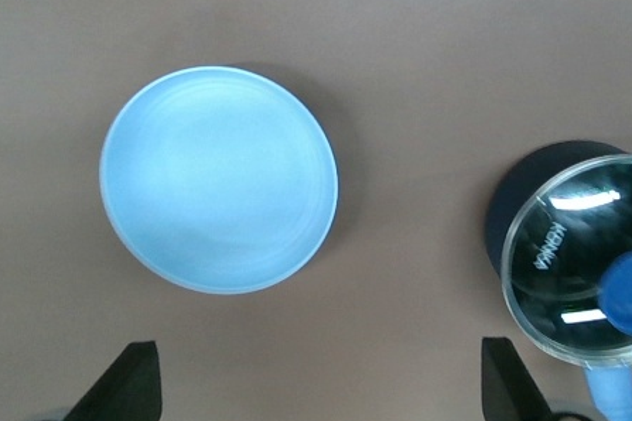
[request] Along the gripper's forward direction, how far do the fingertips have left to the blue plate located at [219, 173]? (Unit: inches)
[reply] 12.3
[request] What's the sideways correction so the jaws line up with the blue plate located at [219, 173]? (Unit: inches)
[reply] 4.1 left
